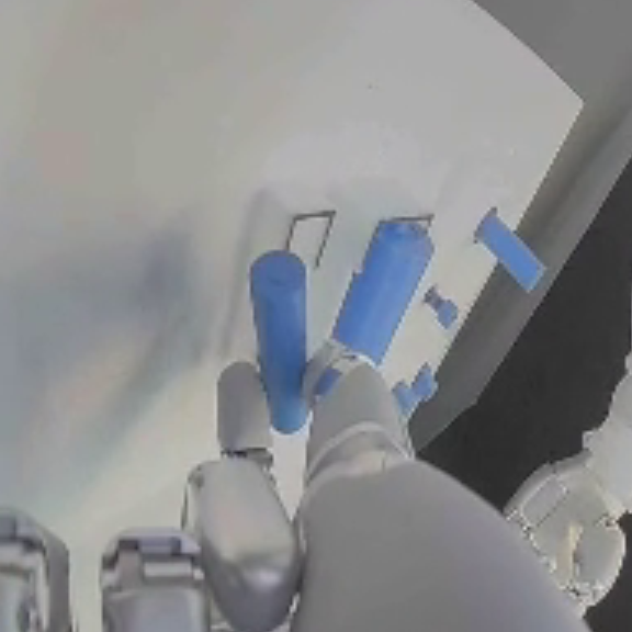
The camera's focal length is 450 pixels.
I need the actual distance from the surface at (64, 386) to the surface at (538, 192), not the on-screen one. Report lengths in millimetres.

approx. 341 mm

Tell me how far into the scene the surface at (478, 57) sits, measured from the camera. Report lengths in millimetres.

approx. 172 mm

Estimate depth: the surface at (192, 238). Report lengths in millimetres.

approx. 123 mm

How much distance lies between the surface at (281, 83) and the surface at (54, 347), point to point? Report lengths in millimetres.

approx. 79 mm

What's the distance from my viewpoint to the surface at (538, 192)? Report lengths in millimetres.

approx. 331 mm

